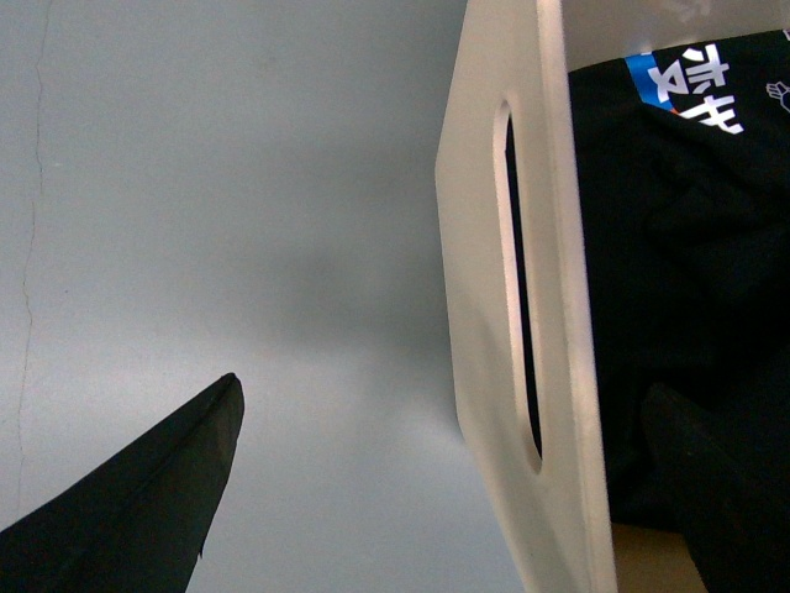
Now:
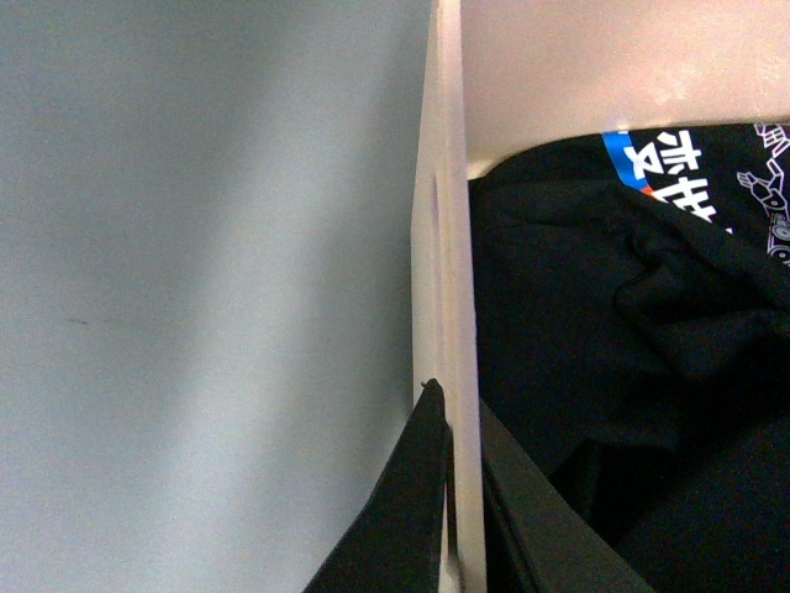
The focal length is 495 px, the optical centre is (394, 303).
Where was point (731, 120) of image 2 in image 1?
[759, 29]
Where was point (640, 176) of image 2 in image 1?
[664, 98]
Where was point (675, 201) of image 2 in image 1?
[702, 121]
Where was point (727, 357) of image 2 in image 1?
[763, 273]
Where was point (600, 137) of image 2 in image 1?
[623, 62]
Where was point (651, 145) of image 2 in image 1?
[676, 63]
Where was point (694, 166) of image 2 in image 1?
[721, 82]
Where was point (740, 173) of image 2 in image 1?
[769, 84]
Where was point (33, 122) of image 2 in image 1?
[38, 88]
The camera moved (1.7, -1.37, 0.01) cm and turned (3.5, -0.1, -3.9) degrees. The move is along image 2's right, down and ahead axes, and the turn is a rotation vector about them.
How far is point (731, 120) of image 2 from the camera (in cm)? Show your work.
Same point in image 1: (759, 29)
Lens distortion: small
With the camera's turn undone = (759, 29) rotated by (-3.5, 0.1, 3.9) degrees = (766, 91)
Parallax in x = 766 − 731 = 35 px
Pixels from centre = 766 − 394 = 372 px
Depth = (focal length × move right − pixels from centre × move ahead) ÷ parallax = (495 × 1.7 − 372 × 0.01) ÷ 35 = (841.5 − 3.72) ÷ 35 = 837.78 ÷ 35 = 23.9 cm
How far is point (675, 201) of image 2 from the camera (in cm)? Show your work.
Same point in image 1: (702, 121)
Lens distortion: small
With the camera's turn undone = (702, 121) rotated by (-3.5, 0.1, 3.9) degrees = (708, 175)
Parallax in x = 708 − 675 = 33 px
Pixels from centre = 708 − 394 = 314 px
Depth = (focal length × move right − pixels from centre × move ahead) ÷ parallax = (495 × 1.7 − 314 × 0.01) ÷ 33 = (841.5 − 3.14) ÷ 33 = 838.36 ÷ 33 = 25.4 cm
